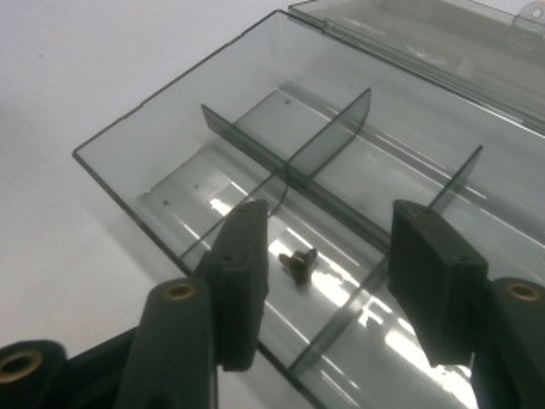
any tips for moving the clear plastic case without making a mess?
keep it level and shut the lid first so nothing slides or falls out.
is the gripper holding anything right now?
no, its jaws are open and nothing is held between them.
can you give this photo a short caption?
open gripper above a divided plastic case
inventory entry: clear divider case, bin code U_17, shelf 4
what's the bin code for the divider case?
U_17
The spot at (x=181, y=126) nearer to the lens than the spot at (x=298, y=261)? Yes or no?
No.
